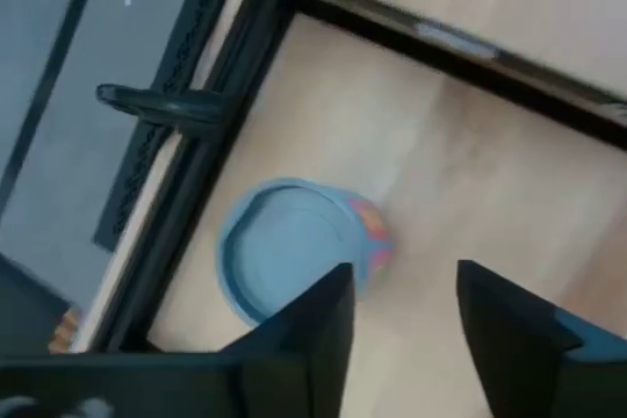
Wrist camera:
Advance the TCP 3 centimeters along its approach direction: would it remain short of the peach-labelled can @ [294, 246]? (Y/N)
Answer:
Y
I need to center on the peach-labelled can @ [294, 246]. Shift left or right?
Answer:
Pretty sure it's left.
